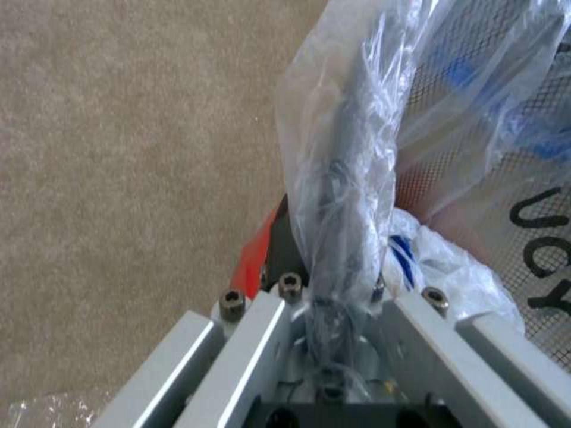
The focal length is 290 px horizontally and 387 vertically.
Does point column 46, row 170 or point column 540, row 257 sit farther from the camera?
point column 46, row 170
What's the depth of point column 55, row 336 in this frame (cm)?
40.2 cm
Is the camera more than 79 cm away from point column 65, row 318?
no
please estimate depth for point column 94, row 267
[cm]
43.6 cm
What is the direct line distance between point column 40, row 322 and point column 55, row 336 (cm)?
2.4 cm
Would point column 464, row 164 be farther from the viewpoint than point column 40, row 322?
no
